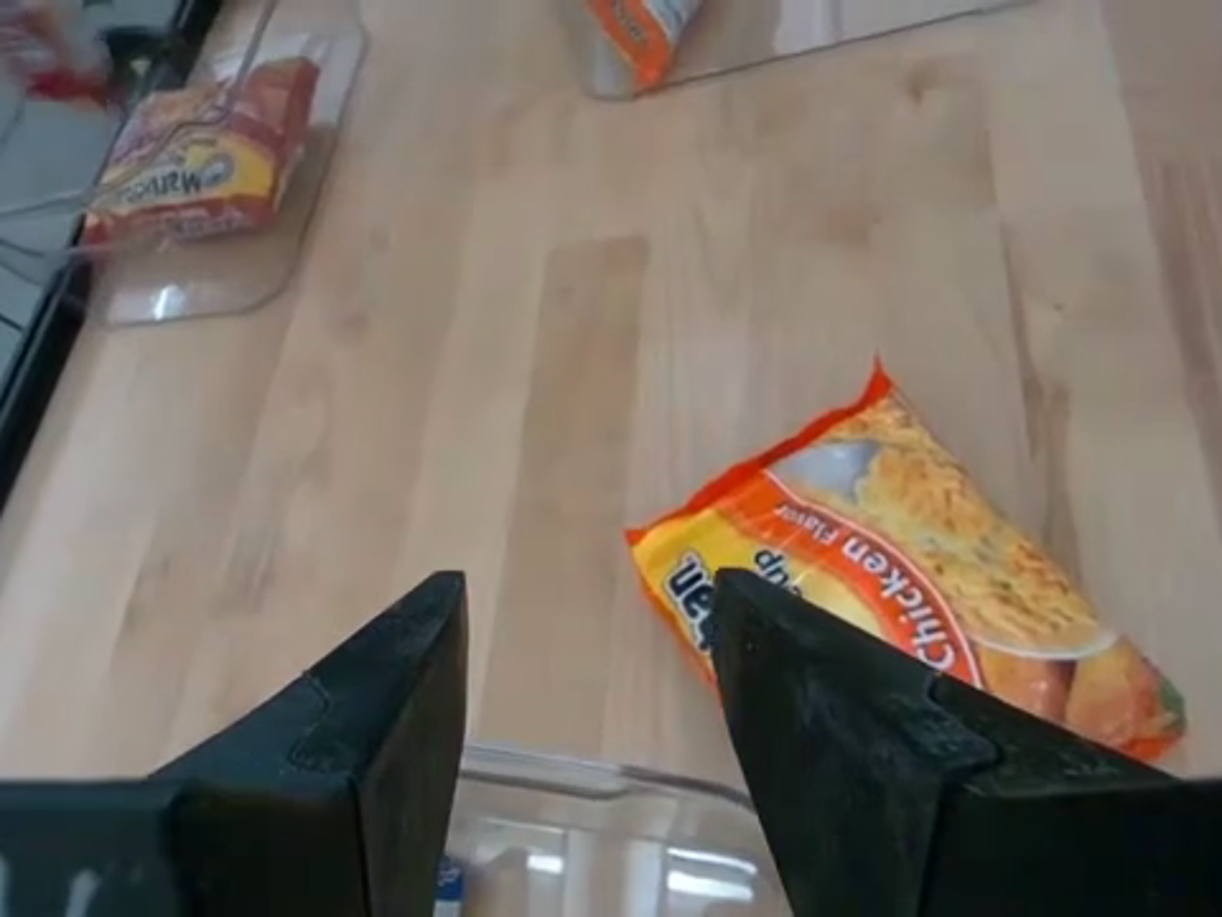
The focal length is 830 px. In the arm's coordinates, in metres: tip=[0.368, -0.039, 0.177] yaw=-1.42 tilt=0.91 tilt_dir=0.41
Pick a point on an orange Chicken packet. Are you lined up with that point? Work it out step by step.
Orange Chicken packet: pixel (851, 513)
Where the gripper would land if it went straight down: (737, 801)
Offset right in the image ≈ 0.048 m
Offset up in the image ≈ 0.078 m
Image right, in the arm's axes = (cos(yaw), sin(yaw)) = (cos(-1.42), sin(-1.42)) = (0.150, -0.989)
Image up, in the arm's axes = (-sin(yaw), cos(yaw)) = (0.989, 0.150)
Move = offset right × image right + offset up × image up = 0.048 × (0.150, -0.989) + 0.078 × (0.989, 0.150) = (0.084, -0.036) m
Goal = tip + move = (0.368, -0.039) + (0.084, -0.036) = (0.452, -0.075) m
Distance to move = √(0.084² + (-0.036)²) = 0.091 m
Lined up (within 0.02 m)? 0.091 ≥ 0.02, so no
